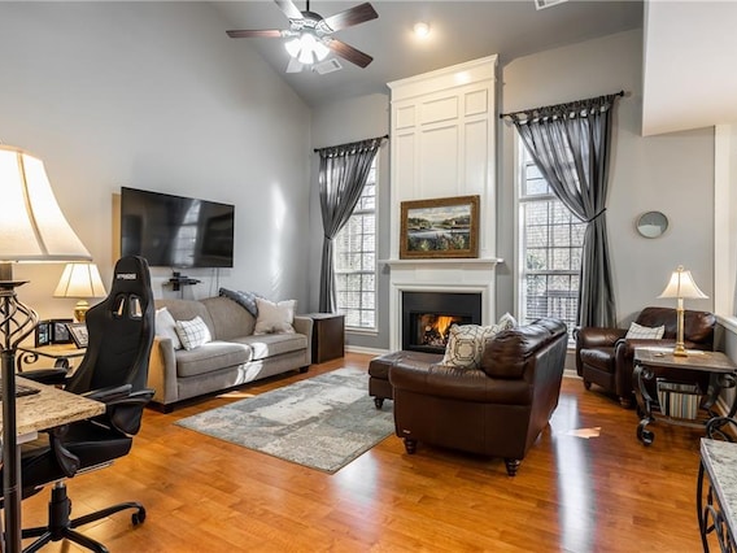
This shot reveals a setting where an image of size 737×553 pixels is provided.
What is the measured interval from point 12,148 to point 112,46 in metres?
4.25

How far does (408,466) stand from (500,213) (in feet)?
12.1

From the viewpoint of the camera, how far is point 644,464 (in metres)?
2.82

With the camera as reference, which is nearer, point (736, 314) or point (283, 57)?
point (736, 314)

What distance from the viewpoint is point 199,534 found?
2083mm

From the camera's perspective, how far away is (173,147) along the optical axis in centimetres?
509

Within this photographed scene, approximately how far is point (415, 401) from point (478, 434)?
44cm

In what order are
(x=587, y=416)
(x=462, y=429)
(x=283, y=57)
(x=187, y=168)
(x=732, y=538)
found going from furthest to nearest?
1. (x=283, y=57)
2. (x=187, y=168)
3. (x=587, y=416)
4. (x=462, y=429)
5. (x=732, y=538)

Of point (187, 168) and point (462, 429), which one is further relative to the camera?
point (187, 168)

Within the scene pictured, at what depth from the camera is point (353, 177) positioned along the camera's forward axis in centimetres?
660

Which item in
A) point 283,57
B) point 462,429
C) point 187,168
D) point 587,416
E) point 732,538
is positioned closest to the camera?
point 732,538

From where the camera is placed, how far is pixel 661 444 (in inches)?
124

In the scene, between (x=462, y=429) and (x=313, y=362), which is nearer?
(x=462, y=429)

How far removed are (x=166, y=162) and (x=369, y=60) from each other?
8.65ft

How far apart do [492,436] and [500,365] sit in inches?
18.1

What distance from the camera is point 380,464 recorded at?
283 centimetres

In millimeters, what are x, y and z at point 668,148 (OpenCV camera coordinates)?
(3214, -1367, 4606)

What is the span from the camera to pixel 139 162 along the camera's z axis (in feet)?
15.6

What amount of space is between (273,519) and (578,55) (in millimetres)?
5599

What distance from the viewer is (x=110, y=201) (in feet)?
14.7

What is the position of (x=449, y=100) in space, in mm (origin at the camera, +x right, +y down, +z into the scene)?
(1084, -2347, 5767)

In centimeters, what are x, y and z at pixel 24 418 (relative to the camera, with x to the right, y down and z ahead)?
(-103, 42, 130)

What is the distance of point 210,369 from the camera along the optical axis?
418 cm
